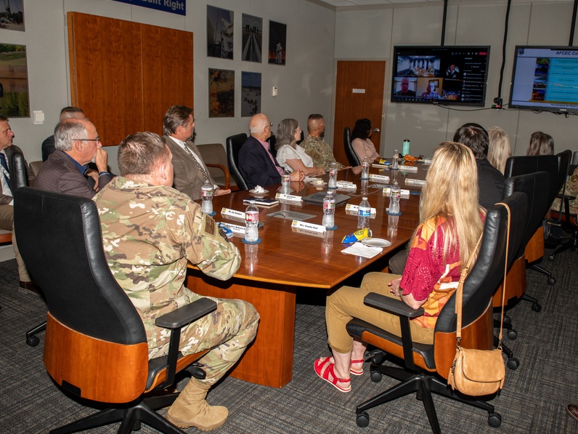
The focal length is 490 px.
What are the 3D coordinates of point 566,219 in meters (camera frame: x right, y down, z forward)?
(2.81, 0.03, 4.87)

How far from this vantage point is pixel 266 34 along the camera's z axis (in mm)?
7666

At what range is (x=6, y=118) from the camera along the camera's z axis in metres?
4.33

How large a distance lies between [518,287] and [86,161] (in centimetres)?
299

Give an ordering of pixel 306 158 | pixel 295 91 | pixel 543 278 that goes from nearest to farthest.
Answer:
pixel 543 278 → pixel 306 158 → pixel 295 91

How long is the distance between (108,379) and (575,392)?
8.20 feet

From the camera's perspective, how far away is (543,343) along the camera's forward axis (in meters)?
3.33

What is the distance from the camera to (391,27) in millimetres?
8758

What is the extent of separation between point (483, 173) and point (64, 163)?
2.80 meters

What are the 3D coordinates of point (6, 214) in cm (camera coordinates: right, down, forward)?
(-229, -3, 413)

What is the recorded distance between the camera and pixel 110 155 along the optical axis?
5.74 m

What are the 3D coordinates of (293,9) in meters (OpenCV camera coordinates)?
(0.08, -3.47, 8.18)

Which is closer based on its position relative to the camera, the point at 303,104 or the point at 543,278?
the point at 543,278

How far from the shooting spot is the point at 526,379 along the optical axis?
2.89m

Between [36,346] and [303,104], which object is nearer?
[36,346]

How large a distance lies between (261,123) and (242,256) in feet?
8.01

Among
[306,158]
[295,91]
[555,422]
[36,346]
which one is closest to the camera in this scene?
[555,422]

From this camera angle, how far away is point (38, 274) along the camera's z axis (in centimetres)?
189

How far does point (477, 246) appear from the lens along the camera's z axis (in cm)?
202

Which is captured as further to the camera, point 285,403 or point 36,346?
point 36,346

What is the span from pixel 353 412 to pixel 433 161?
1.35 m

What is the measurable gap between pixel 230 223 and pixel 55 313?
123 centimetres

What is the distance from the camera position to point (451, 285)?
2145 millimetres
